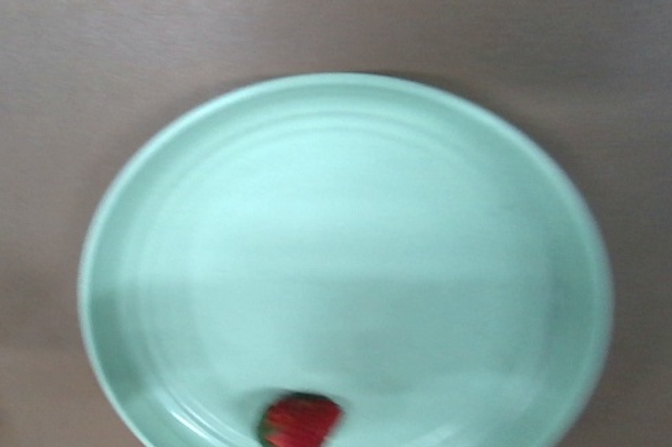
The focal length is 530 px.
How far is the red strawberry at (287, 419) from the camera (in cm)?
22.8
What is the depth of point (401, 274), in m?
0.213
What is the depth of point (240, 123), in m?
0.187
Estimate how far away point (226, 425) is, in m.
0.257
